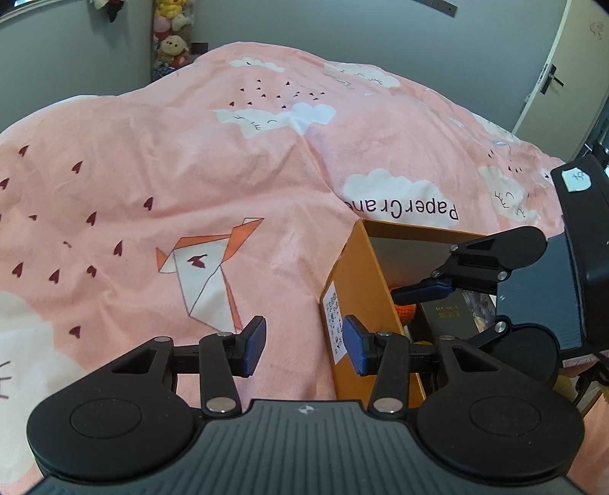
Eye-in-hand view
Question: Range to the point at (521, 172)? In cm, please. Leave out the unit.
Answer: 55.1

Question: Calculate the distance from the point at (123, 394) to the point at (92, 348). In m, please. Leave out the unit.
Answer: 0.158

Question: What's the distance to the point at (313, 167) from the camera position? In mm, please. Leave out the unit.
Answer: 381

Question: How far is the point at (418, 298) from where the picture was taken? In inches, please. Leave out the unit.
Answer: 8.6

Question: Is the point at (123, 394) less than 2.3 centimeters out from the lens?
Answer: Nope

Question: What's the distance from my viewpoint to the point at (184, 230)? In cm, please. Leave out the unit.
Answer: 26.6

